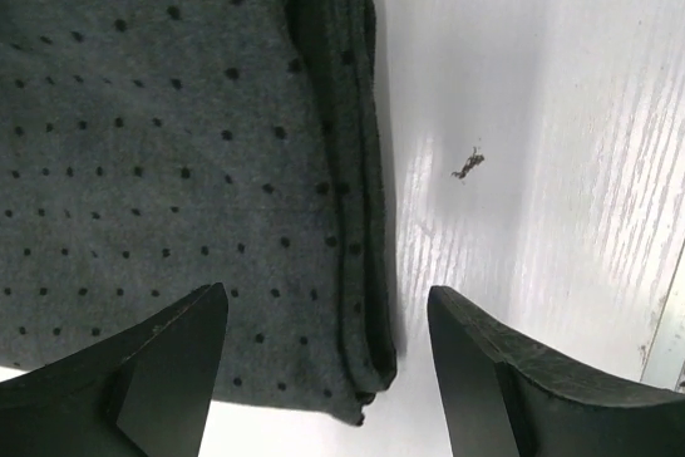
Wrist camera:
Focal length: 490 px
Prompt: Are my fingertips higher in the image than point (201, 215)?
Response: no

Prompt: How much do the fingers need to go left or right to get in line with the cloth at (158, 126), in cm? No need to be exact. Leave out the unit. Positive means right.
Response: -6

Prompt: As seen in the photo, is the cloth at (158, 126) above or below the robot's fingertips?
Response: above

